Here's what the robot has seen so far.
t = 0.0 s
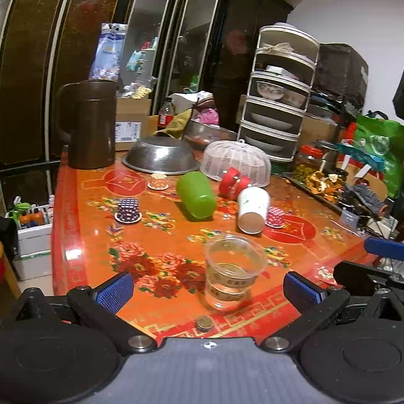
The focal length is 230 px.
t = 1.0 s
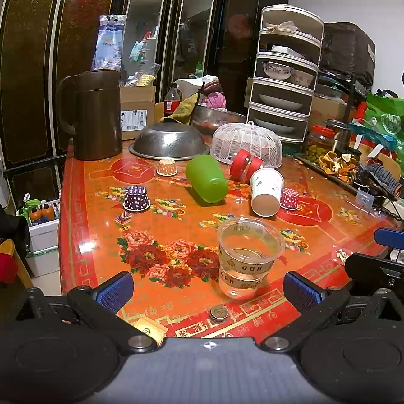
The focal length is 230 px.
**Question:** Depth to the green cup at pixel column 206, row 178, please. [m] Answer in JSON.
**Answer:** {"result_m": 0.405}

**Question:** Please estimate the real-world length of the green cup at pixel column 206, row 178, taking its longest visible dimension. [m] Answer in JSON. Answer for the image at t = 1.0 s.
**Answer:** {"result_m": 0.098}

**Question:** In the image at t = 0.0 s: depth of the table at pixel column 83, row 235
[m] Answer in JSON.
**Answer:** {"result_m": 0.344}

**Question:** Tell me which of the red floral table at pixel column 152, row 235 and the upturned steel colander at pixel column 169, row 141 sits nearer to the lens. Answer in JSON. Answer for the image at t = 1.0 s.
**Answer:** {"result": "red floral table"}

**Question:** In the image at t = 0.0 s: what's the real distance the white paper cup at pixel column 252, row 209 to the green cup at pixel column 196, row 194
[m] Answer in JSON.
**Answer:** {"result_m": 0.107}

